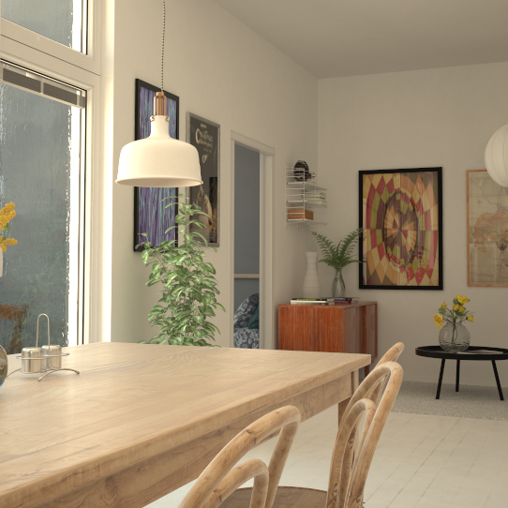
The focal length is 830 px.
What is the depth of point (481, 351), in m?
6.454
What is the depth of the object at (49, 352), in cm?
184.0
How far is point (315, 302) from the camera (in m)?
6.932
